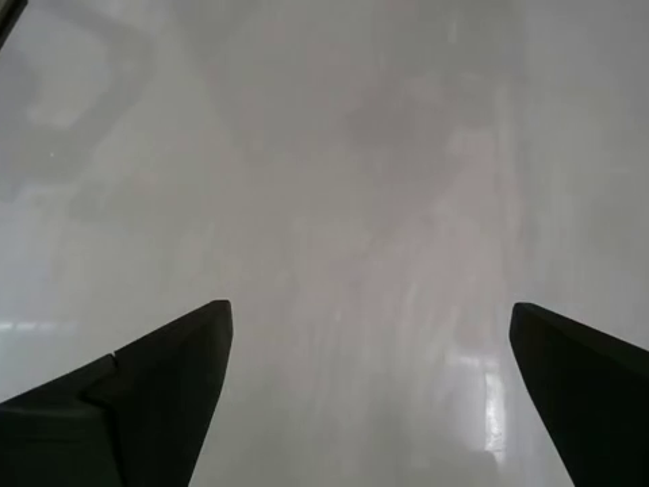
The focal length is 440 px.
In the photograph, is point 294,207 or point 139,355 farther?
point 294,207

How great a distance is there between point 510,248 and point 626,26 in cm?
18.6

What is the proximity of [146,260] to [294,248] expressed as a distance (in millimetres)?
79

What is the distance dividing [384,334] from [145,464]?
0.496ft

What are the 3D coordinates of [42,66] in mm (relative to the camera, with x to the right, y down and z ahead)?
(-196, -122, 306)

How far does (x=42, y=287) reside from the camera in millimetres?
232

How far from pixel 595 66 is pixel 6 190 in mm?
366

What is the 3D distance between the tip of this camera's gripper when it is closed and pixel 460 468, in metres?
0.113

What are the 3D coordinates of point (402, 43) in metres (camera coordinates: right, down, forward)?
(0.052, -0.132, 0.291)

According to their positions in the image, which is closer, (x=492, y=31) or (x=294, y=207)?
(x=294, y=207)

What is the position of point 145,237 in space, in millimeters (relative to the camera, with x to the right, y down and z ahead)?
(-98, -3, 241)

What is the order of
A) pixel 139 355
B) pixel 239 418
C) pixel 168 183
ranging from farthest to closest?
pixel 168 183, pixel 239 418, pixel 139 355

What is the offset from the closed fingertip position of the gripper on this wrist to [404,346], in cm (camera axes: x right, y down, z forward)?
(2.5, 2.9, 9.6)

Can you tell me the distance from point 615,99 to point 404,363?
0.668 ft

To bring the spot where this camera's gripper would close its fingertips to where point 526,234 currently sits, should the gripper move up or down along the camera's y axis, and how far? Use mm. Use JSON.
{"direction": "up", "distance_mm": 24}

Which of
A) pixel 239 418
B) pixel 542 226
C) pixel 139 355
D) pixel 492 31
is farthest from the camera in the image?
pixel 492 31

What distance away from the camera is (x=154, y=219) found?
0.807ft

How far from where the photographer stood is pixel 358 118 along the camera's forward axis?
26.7 centimetres

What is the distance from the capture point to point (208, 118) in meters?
0.276

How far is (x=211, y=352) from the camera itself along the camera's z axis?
91mm

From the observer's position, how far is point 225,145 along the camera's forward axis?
10.43 inches

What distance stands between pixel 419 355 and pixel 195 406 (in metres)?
0.138

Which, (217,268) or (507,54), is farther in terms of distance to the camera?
(507,54)

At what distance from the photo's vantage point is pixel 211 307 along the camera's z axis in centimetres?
9.9

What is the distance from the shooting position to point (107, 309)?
22.5cm

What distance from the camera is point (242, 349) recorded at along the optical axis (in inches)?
8.29

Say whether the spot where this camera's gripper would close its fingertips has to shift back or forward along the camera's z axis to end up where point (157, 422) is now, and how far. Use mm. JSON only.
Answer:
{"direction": "back", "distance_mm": 38}
